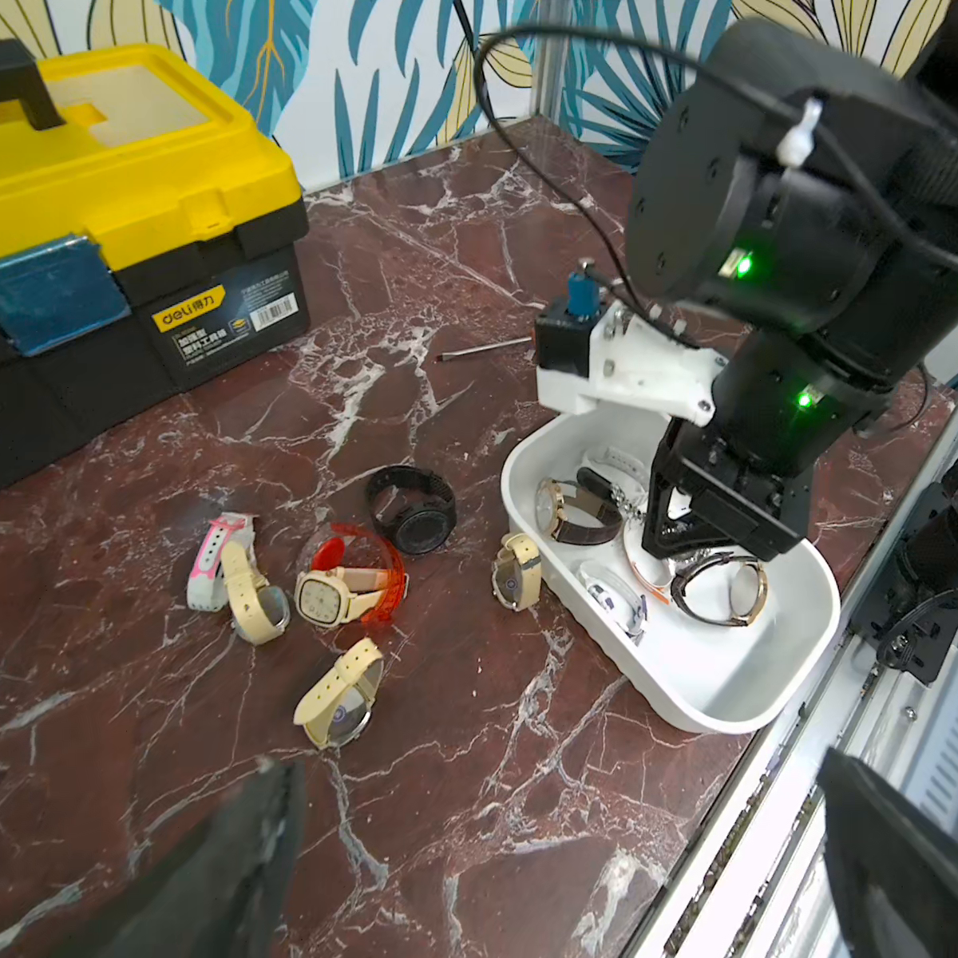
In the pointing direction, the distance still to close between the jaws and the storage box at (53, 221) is 290 millimeters.
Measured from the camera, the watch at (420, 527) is 401 millimeters away.
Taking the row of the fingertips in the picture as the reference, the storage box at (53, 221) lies above it.
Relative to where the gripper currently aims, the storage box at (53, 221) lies 304 millimeters to the left and 71 millimeters up.
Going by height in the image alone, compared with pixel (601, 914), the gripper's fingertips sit higher.
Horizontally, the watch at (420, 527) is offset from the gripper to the left.
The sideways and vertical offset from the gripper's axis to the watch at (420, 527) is 104 millimeters to the left and 124 millimeters down.
